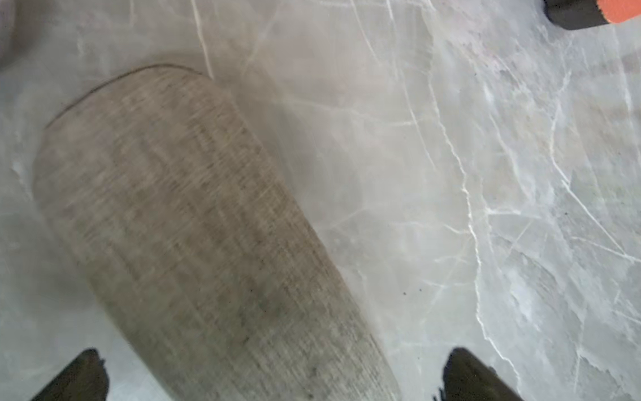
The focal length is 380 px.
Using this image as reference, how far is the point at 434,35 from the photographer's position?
19.3 centimetres

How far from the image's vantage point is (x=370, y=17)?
0.562 ft

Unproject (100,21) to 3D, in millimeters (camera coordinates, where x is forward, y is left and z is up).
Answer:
(112, 73, 55)

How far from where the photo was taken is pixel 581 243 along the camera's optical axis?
266 millimetres

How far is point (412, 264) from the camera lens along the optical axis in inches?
7.46

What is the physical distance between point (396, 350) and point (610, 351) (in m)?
0.184

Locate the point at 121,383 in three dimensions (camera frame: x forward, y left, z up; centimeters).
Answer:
(12.2, 6.5, -5.5)

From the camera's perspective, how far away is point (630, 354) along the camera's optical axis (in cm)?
29.9

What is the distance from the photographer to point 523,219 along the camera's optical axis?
0.234m

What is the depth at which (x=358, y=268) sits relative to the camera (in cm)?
17.2

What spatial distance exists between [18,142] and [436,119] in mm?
175

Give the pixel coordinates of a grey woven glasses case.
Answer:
[203, 263]

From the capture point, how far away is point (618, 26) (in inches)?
11.43

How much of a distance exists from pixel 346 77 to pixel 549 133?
149 millimetres

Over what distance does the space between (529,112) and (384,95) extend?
10.8cm

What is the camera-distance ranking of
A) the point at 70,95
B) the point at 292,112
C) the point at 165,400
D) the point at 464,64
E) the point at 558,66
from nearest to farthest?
the point at 70,95 → the point at 165,400 → the point at 292,112 → the point at 464,64 → the point at 558,66

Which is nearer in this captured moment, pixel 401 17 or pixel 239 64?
pixel 239 64

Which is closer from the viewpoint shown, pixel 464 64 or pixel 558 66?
pixel 464 64
